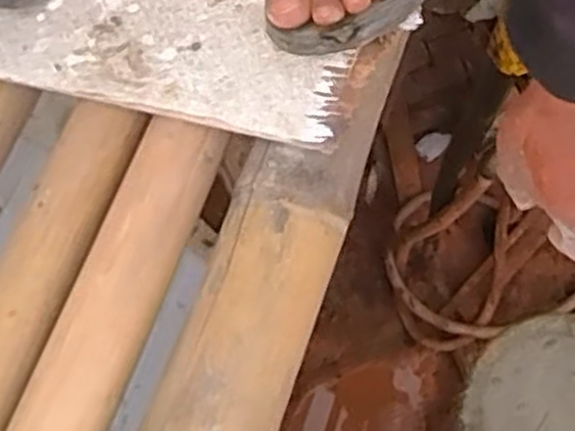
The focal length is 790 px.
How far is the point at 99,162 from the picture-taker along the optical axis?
54.6 cm

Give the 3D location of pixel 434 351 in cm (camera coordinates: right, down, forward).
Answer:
(51.7, 46.7, 278.2)

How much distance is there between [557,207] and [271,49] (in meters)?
0.21

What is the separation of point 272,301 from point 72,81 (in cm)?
20.6

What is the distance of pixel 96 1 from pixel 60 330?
0.23 meters

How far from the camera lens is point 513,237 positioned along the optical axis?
2.61 metres

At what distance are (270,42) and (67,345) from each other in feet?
0.72

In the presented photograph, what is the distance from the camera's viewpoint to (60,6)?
0.58 meters

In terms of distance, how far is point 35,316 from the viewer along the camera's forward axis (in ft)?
1.75

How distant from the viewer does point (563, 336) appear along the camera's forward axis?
3.201 feet

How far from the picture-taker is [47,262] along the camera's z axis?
53.7cm

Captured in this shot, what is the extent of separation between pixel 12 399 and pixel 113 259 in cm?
9.9

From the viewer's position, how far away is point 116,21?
1.830 ft

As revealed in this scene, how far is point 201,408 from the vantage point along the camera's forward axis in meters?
0.48

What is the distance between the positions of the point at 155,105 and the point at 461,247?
7.798ft

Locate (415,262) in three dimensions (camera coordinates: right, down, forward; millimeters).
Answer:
(439, 159, 2698)

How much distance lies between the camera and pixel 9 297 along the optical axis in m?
0.53

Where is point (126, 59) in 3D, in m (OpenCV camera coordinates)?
(-0.107, -0.107, 0.546)
